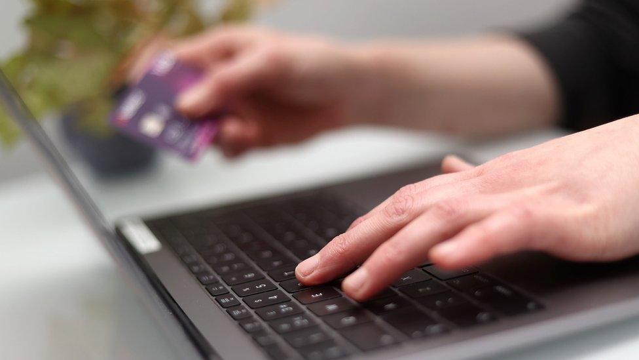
**Question:** Determine whether the purple credit card at pixel column 160, row 112 is narrower than 3.9 cm. Answer yes or no.
**Answer:** No

**Question:** What distance is there between the purple credit card at pixel column 160, row 112 and the plant pot at pixel column 107, row 150?
**Answer:** 9.9 cm

